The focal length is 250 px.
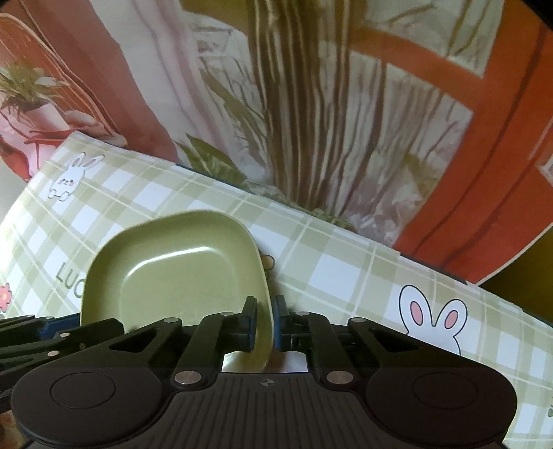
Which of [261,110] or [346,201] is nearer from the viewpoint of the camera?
[261,110]

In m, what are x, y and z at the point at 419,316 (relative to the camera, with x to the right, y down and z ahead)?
(0.129, 0.062, 0.178)

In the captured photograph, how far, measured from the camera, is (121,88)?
0.23 metres

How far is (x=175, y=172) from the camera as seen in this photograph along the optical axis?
28.0 cm

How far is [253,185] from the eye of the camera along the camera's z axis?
11.60 inches

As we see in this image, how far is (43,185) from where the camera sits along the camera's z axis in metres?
0.30

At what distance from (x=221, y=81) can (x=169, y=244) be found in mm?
135

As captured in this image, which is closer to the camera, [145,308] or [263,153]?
[145,308]

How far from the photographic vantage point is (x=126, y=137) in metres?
0.34

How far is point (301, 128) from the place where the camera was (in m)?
0.19

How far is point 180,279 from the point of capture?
0.615 ft

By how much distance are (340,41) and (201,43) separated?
0.10m

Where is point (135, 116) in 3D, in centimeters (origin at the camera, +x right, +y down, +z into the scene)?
(-15.9, -15.6, 27.3)

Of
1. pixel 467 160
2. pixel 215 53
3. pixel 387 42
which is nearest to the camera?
pixel 387 42

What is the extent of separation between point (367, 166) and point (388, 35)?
0.351 feet

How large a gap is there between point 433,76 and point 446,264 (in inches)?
7.18

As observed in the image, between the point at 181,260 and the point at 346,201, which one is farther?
the point at 346,201

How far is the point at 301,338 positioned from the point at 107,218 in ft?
0.82

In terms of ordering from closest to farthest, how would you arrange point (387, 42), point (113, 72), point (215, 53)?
point (387, 42) → point (215, 53) → point (113, 72)

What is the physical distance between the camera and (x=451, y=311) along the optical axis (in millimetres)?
176

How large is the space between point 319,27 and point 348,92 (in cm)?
4.6

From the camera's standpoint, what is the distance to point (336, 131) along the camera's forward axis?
0.17 m

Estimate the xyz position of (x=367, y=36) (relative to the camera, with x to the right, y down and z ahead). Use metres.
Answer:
(0.056, -0.108, 0.097)
